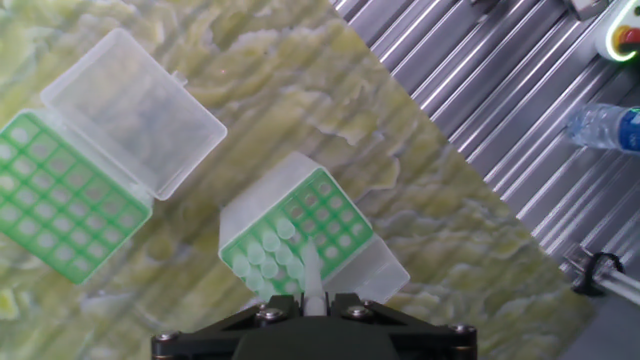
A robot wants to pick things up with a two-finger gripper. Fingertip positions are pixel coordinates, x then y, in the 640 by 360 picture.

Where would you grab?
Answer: [[203, 130], [232, 132]]

